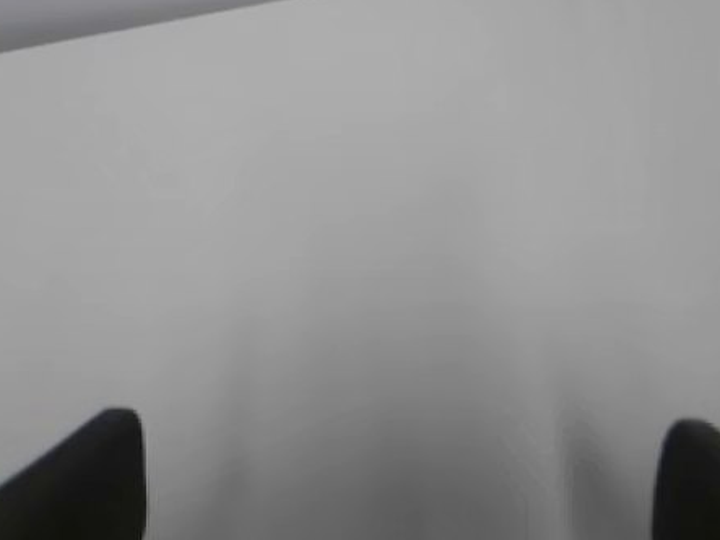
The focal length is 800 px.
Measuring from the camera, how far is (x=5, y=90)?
1.072 feet

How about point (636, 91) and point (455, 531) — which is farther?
point (636, 91)

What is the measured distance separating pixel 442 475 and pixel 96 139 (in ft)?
0.601

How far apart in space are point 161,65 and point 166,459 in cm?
17.0

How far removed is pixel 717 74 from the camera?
25.4 cm

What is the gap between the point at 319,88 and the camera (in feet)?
0.952

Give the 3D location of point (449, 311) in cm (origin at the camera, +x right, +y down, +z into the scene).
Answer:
(2.5, 1.1, 22.0)

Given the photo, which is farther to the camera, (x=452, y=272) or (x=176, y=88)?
(x=176, y=88)

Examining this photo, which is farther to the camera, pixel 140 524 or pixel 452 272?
pixel 452 272

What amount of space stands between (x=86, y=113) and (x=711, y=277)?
22.8 centimetres

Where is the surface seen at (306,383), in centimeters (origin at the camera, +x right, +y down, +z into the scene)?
(-1.4, 3.0, 21.6)

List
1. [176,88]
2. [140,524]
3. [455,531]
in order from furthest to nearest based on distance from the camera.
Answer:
[176,88] > [455,531] > [140,524]

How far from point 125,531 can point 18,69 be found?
10.74 inches

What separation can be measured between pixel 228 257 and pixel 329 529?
0.093 m

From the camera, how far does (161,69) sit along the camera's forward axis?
0.316 meters

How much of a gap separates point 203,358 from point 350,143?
8.9cm

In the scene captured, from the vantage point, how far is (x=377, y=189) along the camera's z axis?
0.832ft

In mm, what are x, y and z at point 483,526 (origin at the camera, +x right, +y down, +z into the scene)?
(28, 58, 184)

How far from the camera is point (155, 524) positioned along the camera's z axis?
20.1cm

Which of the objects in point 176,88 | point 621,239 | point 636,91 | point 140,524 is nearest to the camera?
point 140,524

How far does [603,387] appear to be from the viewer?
0.198 m

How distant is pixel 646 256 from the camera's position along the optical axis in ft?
0.716

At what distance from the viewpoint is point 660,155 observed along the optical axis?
23.9 cm
